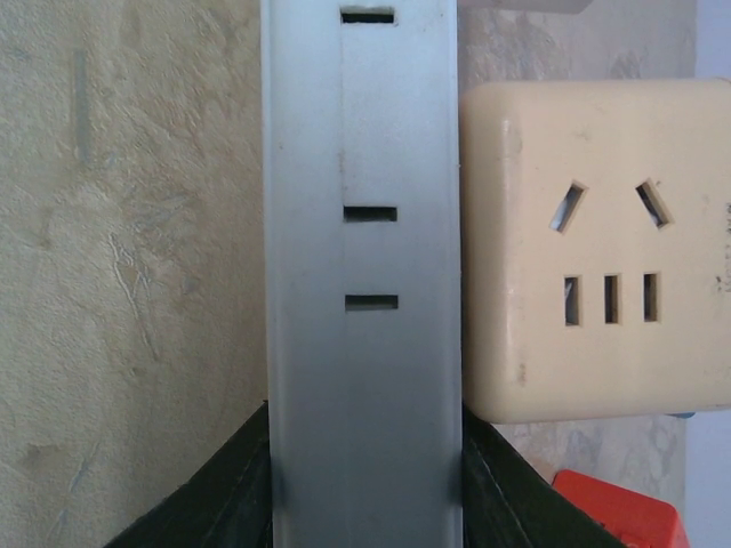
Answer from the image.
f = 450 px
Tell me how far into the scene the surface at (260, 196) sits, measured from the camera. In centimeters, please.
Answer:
12.9 cm
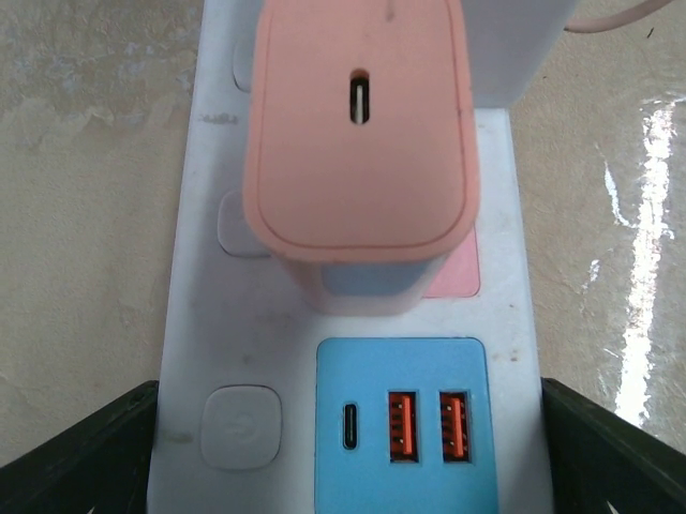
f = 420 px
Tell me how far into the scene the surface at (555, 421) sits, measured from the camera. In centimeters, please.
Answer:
7.8 cm
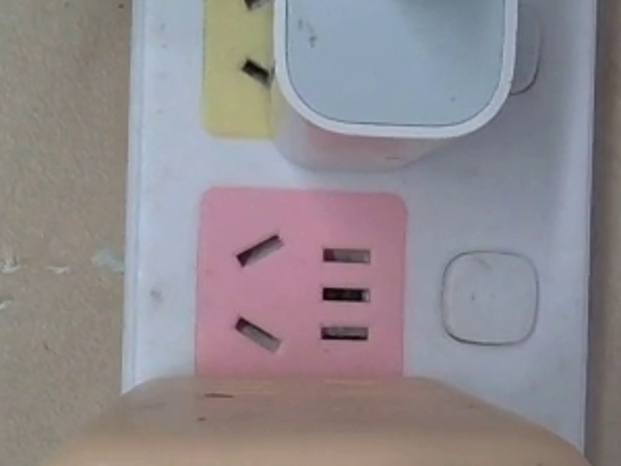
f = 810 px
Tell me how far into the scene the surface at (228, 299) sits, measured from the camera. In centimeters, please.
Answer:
14.9 cm
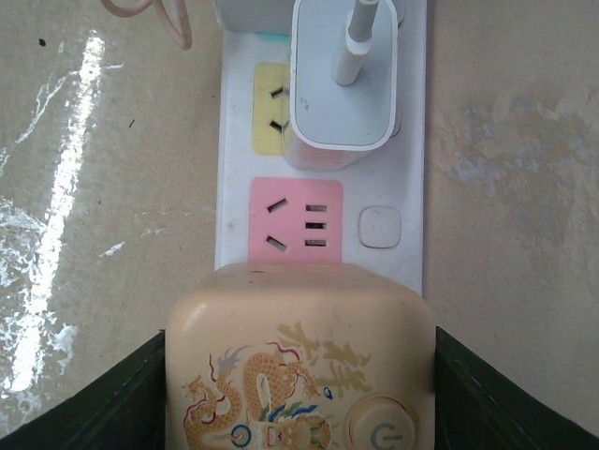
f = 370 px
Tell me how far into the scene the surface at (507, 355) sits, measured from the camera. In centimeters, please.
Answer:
18.8 cm
